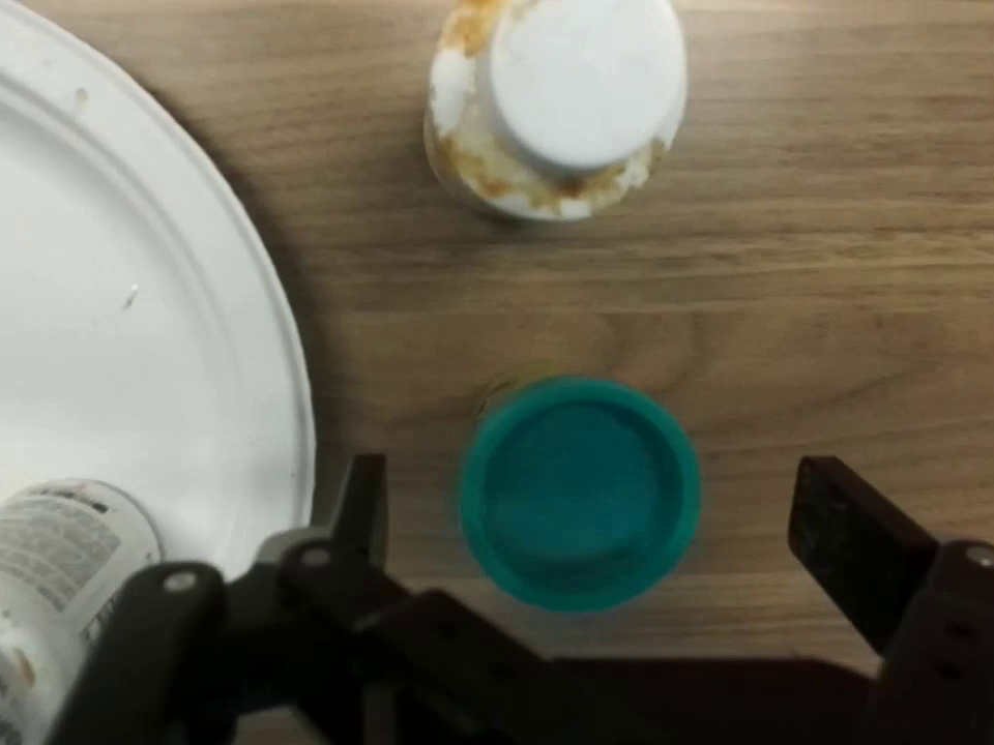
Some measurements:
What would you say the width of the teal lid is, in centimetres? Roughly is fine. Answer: 5 cm.
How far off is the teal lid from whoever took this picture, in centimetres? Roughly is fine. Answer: 16 cm.
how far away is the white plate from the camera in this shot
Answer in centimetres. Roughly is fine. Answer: 20 cm.
